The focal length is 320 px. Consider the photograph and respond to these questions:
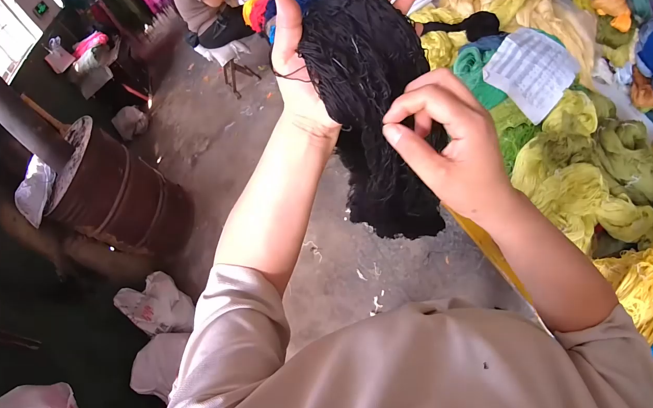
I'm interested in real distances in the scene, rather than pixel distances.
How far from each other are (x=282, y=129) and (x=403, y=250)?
50.25 inches

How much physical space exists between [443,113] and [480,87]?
22.88 inches

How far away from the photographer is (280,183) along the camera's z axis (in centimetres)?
30.9

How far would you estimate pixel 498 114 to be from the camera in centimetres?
67.4

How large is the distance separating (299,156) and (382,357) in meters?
0.20

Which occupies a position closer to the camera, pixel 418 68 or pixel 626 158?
pixel 418 68

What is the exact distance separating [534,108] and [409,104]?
1.978ft

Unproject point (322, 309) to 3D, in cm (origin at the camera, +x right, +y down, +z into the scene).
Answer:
(-2.4, 48.5, 142.6)

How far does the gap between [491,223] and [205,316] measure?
276mm

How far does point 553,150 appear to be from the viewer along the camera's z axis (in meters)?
0.60

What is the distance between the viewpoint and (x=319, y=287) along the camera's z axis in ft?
5.01

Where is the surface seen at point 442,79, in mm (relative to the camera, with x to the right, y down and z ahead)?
(90, -99, 226)

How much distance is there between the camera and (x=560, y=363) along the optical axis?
0.616 ft

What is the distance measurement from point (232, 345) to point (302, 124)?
211 millimetres

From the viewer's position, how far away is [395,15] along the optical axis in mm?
243

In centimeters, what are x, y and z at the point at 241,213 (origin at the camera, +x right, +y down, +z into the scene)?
(-9.0, 1.0, 32.8)

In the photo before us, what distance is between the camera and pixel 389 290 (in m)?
1.42

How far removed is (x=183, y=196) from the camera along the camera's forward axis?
1.99m

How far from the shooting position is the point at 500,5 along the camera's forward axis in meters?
0.77
